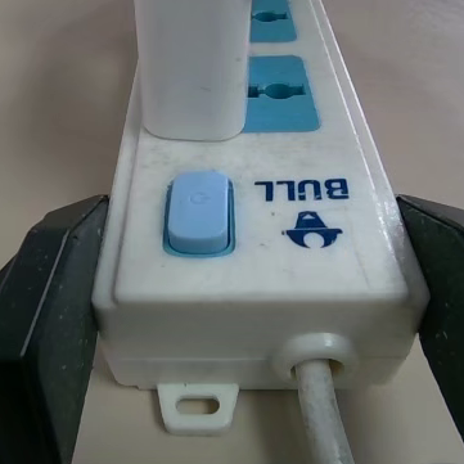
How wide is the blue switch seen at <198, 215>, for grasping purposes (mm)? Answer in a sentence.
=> Measured across, the blue switch seen at <198, 215> comes to 12 mm.
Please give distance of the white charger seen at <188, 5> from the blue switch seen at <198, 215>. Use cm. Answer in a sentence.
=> The vector from the white charger seen at <188, 5> to the blue switch seen at <198, 215> has a length of 4 cm.
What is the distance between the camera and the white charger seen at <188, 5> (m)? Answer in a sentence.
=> The white charger seen at <188, 5> sits 0.09 m from the camera.
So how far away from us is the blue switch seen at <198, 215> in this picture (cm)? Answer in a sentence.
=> Along the camera's viewing axis, the blue switch seen at <198, 215> is 9 cm out.
